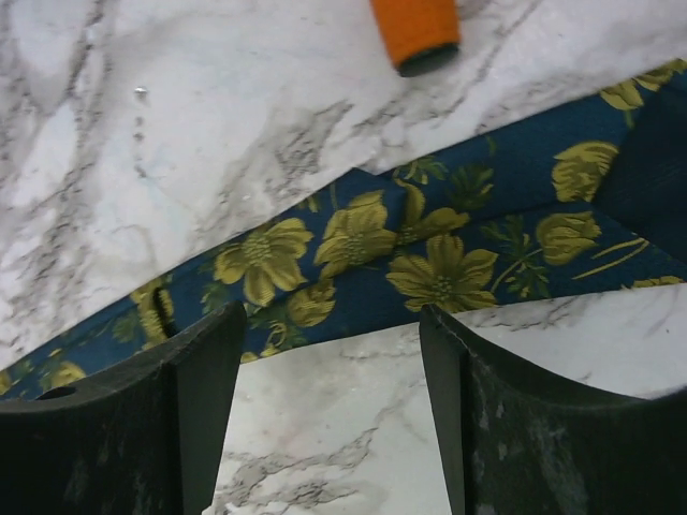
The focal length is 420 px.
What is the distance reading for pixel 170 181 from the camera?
201 millimetres

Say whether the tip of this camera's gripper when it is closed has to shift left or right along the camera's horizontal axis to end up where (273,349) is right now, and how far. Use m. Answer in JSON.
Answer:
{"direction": "left", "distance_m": 0.027}

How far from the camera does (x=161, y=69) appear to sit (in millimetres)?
186

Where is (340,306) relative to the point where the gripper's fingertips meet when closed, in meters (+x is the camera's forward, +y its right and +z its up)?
(0.025, 0.003, 0.001)

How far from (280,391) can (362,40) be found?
16.4 cm

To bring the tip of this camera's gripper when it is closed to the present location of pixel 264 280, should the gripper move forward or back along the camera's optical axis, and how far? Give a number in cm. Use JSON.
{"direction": "forward", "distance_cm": 2.9}

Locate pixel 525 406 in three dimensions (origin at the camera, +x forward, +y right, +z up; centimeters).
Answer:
(6.2, 2.7, -2.2)

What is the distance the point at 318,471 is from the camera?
0.721ft

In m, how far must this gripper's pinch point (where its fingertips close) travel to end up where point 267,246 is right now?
0.05

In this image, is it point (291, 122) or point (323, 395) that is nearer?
point (291, 122)

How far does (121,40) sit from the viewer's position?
0.19 meters

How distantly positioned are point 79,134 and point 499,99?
199mm

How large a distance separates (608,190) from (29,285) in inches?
12.00

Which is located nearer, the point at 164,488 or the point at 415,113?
the point at 164,488

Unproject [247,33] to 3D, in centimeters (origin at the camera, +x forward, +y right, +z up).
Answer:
(17.0, -4.1, 9.2)

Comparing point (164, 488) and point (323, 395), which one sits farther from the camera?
point (323, 395)

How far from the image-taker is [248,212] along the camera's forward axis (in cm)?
19.2

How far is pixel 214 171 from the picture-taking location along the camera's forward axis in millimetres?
192

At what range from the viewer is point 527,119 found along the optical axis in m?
0.14

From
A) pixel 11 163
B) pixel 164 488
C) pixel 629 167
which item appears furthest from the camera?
pixel 11 163

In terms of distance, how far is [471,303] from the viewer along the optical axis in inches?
6.29

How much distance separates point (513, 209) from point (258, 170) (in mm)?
106

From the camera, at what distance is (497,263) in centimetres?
15.2

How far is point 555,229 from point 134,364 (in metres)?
0.13

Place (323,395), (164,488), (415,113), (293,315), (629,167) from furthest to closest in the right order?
(323,395) > (293,315) > (415,113) > (629,167) > (164,488)

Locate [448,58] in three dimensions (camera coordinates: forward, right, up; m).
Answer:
(0.140, 0.034, 0.068)

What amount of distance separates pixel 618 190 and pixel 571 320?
5.2 cm
